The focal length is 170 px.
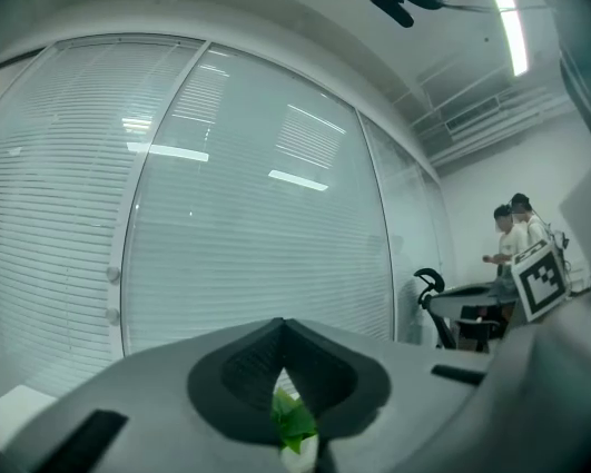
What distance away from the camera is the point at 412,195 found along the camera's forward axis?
1.178 m

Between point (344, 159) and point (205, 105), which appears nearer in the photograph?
point (205, 105)

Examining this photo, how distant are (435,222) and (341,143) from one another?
1435mm

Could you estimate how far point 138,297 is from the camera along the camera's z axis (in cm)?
28.4

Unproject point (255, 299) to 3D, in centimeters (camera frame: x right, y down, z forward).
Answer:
(-10.7, 17.1, 42.8)

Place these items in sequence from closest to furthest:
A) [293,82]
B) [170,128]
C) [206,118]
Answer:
1. [170,128]
2. [206,118]
3. [293,82]

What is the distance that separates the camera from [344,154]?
0.766 metres

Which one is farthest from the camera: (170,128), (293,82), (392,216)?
(392,216)

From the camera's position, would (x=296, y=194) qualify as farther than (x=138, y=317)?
Yes

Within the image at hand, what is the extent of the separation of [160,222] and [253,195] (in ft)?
0.856

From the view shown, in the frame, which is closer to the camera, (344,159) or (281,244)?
(281,244)

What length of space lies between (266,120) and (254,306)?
643 millimetres

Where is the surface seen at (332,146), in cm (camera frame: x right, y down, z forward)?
(17.5, -42.4, 72.7)

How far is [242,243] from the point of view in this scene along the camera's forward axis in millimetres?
438

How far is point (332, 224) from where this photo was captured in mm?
623

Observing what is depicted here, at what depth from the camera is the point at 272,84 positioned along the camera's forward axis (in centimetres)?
61.8

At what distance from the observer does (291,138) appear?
601mm

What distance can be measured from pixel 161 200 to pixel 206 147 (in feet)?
0.675

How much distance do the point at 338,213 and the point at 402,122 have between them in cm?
192.9

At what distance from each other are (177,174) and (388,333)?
1079mm

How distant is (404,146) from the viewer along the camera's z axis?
137.8 cm

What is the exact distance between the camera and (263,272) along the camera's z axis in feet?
1.491

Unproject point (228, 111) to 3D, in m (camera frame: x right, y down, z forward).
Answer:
(-0.230, -0.439, 0.481)
